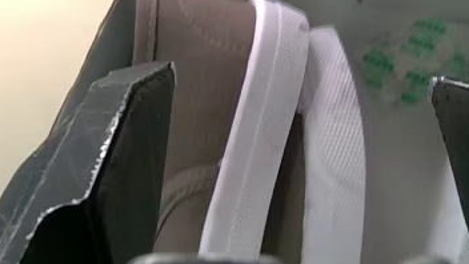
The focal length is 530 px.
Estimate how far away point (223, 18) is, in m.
0.19
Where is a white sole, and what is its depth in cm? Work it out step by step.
Pixel: (233, 230)
Edge pixels: (232, 125), (287, 136)
Apparent span = √((287 − 232)² + (136 − 125)²) = 56 px
Real span ≈ 1.9 cm
Depth = focal length × real span ÷ apparent span = 530 × 1.9 ÷ 56 = 18.0 cm
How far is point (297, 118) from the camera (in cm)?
18.3
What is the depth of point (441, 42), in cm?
25.0
